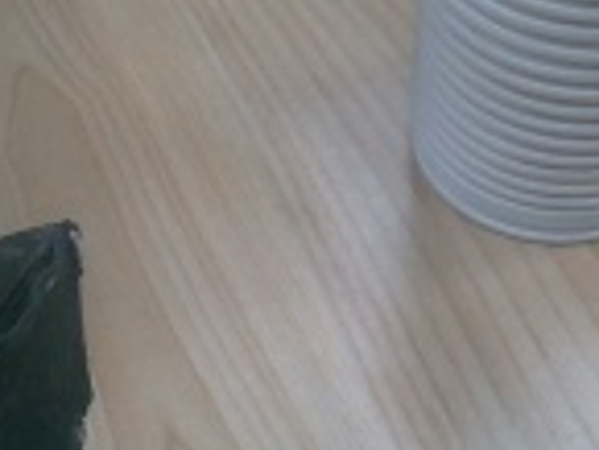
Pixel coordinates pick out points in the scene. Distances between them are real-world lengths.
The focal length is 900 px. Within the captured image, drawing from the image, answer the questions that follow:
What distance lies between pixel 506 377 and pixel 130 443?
0.087 meters

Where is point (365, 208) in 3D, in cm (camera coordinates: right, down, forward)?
(1.7, -0.4, 23.3)

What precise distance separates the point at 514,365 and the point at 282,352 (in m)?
0.054

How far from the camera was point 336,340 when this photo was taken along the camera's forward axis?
213mm

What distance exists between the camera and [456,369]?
8.13 inches

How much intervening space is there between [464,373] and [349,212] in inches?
2.06

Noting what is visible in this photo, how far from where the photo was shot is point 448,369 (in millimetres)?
207

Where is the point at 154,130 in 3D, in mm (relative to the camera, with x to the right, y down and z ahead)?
(-40, -27, 253)

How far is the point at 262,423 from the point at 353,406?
0.069 ft

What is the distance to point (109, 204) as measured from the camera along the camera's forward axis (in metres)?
0.241

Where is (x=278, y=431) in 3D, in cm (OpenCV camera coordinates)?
(-0.5, 4.7, 20.2)

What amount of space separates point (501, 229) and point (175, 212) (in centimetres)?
8.4

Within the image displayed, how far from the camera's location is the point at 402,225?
22.9 centimetres

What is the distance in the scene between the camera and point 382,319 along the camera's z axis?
0.215 m

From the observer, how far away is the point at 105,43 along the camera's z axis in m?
0.273

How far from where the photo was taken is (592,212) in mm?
210

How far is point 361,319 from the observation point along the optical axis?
0.216m

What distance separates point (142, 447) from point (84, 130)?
96 mm
